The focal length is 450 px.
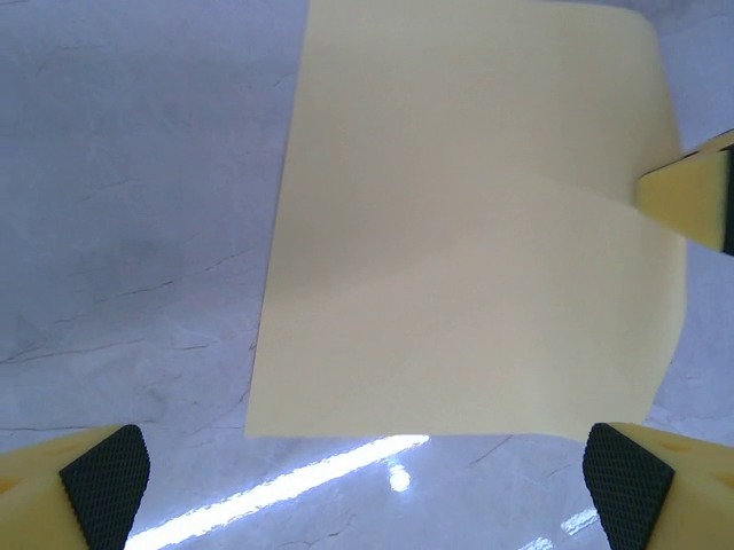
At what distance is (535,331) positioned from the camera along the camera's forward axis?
219 millimetres

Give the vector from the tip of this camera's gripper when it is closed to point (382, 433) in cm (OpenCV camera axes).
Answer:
(0.8, 2.9, 9.1)

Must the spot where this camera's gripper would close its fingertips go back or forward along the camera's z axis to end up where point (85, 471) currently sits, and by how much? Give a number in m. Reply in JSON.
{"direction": "back", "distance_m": 0.019}

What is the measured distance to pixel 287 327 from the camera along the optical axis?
0.165m

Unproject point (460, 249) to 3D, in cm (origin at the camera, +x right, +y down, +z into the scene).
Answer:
(4.4, -1.2, 19.9)

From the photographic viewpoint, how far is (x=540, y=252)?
220 millimetres

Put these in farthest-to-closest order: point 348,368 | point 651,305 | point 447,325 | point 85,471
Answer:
point 651,305
point 447,325
point 348,368
point 85,471

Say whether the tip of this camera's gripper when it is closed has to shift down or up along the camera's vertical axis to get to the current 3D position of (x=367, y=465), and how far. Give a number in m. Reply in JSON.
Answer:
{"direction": "down", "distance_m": 0.041}

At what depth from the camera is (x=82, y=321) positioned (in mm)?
136

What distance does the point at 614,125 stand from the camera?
24.1cm

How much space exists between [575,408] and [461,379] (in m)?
0.078

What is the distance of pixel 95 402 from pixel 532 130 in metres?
0.214

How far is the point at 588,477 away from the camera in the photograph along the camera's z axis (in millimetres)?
91

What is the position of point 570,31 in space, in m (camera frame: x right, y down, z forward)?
(0.108, -0.126, 0.228)

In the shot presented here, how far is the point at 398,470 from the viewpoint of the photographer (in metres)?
0.187

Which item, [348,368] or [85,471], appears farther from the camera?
[348,368]

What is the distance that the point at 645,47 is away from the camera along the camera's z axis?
0.257 m

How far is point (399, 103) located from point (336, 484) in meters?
0.155

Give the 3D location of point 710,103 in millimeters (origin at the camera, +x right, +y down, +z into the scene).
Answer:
(228, -113, 290)

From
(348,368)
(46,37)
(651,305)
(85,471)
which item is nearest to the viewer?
(85,471)

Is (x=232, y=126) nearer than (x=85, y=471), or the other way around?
(x=85, y=471)

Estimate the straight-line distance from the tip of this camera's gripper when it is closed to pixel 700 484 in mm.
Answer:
56

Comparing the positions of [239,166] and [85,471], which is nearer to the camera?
[85,471]

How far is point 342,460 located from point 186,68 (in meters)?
0.152

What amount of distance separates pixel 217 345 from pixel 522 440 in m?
0.154

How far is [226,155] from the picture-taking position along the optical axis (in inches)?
6.10

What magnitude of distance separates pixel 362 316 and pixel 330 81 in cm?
9.2
